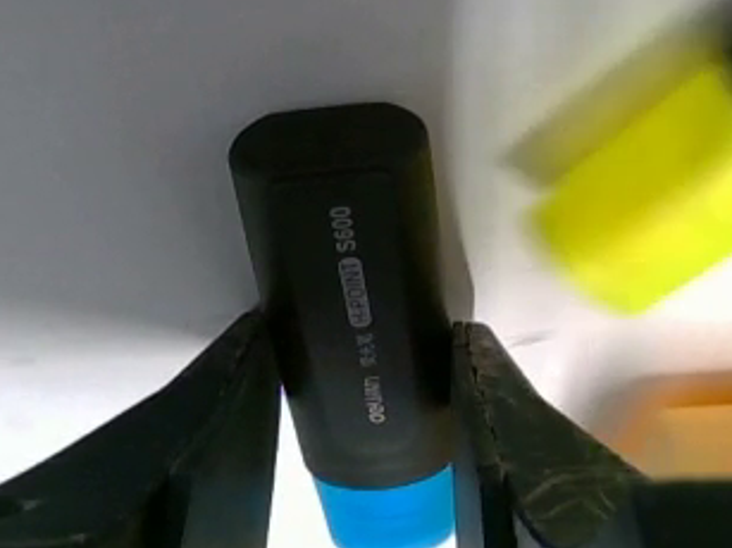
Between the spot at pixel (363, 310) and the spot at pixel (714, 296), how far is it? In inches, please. Taking depth into account, the spot at pixel (714, 296) and the spot at pixel (363, 310) are 2.6 inches apart.
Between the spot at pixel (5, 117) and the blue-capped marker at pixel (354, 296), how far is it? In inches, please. Taking depth into account, the blue-capped marker at pixel (354, 296) and the spot at pixel (5, 117) are 1.9 inches apart.
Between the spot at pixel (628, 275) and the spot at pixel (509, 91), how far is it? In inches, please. Taking depth into account, the spot at pixel (509, 91) and the spot at pixel (628, 275) are 1.1 inches apart.
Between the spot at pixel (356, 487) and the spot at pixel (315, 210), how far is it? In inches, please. Taking depth into account, the spot at pixel (315, 210) and the spot at pixel (356, 487) are 2.2 inches apart.
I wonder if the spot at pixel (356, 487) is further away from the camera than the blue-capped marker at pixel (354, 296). yep
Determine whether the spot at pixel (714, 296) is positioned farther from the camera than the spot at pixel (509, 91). yep
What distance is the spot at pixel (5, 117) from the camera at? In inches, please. From where the picture was taken, the spot at pixel (5, 117) is about 4.4 inches away.
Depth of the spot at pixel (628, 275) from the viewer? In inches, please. Seen from the camera, the spot at pixel (628, 275) lies at a depth of 4.7 inches.
